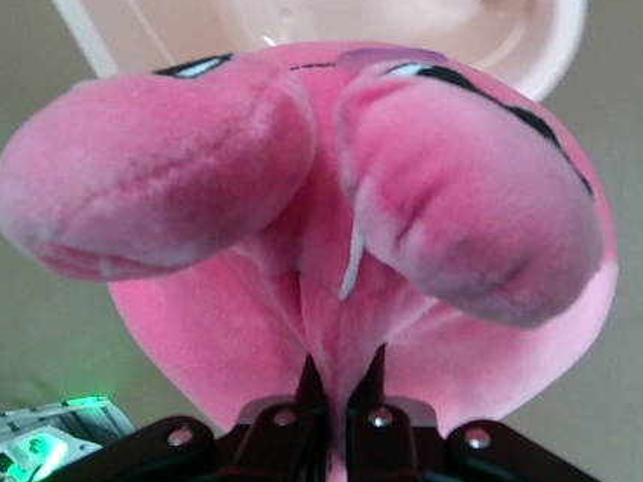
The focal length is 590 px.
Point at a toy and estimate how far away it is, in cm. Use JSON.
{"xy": [327, 201], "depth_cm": 13.5}
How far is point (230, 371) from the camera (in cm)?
14.9
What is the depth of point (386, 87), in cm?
11.9
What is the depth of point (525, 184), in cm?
10.2
